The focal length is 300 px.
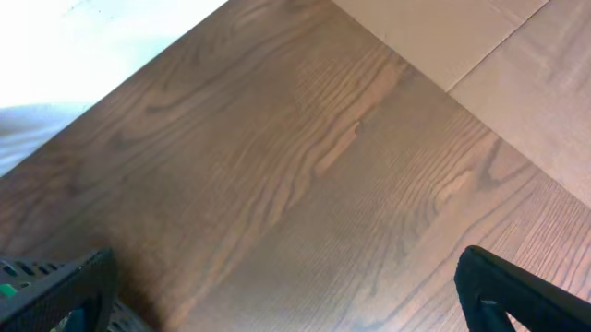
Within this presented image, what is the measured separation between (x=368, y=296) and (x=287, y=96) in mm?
346

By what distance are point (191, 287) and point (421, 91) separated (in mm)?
499

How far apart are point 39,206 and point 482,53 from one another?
706 millimetres

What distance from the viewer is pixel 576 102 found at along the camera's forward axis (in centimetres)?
40.3

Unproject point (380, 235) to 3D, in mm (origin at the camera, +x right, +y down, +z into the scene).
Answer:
(138, 111, 467)

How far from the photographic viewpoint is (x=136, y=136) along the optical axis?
487mm

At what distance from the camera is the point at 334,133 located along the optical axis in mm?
507

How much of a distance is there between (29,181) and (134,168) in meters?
0.160

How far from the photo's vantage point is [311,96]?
0.521m

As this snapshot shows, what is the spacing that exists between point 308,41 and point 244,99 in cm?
16.5

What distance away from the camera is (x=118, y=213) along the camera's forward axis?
0.455 metres

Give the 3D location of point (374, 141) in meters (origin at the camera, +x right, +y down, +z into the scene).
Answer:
(0.138, -0.039, 0.506)

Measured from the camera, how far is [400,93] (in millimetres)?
532

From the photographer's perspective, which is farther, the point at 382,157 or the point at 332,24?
the point at 332,24

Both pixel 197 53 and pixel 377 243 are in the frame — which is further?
pixel 197 53

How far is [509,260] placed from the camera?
1.534 ft

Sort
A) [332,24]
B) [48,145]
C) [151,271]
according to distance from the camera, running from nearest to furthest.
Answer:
[151,271] < [48,145] < [332,24]

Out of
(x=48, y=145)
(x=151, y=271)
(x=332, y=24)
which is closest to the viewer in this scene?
(x=151, y=271)

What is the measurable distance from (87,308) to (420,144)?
51.4 centimetres

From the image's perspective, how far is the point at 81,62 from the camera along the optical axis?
16.81 inches

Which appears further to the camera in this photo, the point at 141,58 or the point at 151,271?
the point at 141,58

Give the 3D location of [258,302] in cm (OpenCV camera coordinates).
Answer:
(-5.0, 20.0, 43.4)

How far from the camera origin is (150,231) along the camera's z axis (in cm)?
45.1
